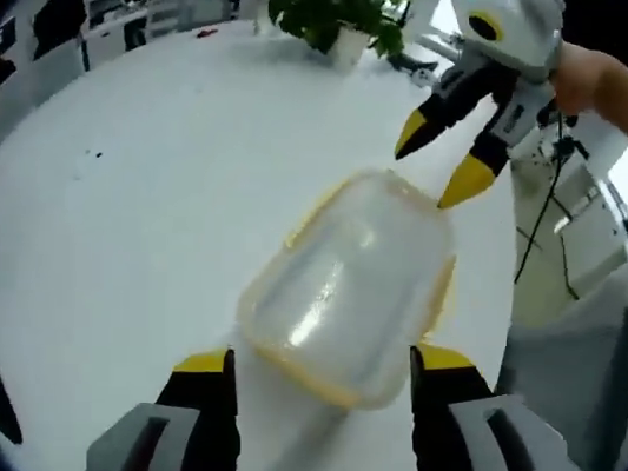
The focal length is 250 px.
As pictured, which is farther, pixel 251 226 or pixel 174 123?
pixel 174 123

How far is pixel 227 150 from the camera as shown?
0.294 m

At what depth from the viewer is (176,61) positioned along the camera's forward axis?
44.6 centimetres

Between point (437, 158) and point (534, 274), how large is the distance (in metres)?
1.910

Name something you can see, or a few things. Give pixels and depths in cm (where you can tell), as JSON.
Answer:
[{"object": "potted plant", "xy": [330, 10]}, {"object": "clear plastic food container", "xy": [349, 286]}, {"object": "white table", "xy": [118, 186], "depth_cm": 23.4}]

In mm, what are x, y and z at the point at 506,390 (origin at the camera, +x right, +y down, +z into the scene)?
(230, 190, 191)

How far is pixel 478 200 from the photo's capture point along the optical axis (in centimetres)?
34.8

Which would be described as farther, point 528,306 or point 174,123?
point 528,306

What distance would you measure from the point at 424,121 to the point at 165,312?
0.907 ft

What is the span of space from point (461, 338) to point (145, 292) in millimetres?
314

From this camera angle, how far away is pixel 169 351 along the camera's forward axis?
0.537 feet

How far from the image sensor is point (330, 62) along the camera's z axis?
0.532m

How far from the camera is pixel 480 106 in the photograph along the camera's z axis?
0.702 meters

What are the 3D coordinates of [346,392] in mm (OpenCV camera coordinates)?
(26, 128, 174)

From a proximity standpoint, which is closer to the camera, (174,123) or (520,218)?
(174,123)

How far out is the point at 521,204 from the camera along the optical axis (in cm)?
186.0

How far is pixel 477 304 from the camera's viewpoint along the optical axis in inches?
9.49

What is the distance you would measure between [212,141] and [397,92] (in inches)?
18.22
